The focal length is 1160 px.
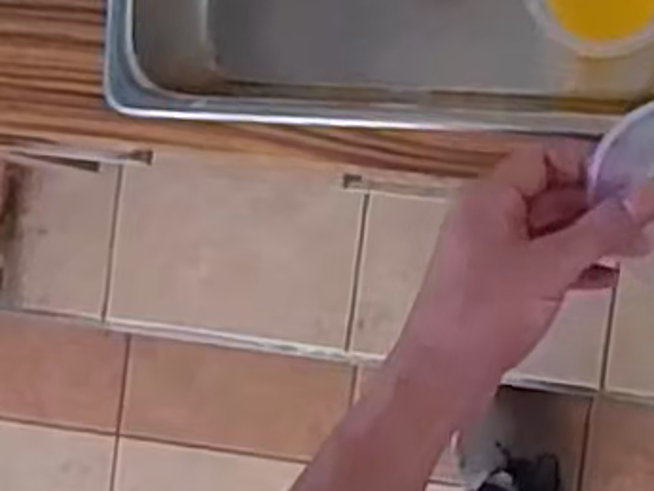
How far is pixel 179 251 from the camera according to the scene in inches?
54.77

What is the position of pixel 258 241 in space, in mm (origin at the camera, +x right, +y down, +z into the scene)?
(-78, -3, 1373)

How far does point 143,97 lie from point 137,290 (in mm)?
724

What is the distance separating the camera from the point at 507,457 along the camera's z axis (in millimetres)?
1342

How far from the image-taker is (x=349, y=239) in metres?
1.340

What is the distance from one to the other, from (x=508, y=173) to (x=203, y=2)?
11.30 inches

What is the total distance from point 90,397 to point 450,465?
48.0cm

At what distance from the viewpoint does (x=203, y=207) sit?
1.384 m

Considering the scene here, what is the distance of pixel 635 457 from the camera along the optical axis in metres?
1.380

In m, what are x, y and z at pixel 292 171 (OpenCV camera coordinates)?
(-0.038, -0.084, 1.354)

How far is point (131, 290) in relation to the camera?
55.03 inches

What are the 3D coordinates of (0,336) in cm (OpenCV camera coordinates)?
(-41.4, 11.8, 151.9)

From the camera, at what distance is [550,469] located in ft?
4.370

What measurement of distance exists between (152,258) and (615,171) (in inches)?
36.31

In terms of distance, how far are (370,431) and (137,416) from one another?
1.053 m

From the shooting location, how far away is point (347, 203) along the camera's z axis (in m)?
1.334

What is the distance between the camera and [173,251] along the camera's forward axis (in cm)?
139.1

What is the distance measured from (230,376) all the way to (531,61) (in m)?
0.828
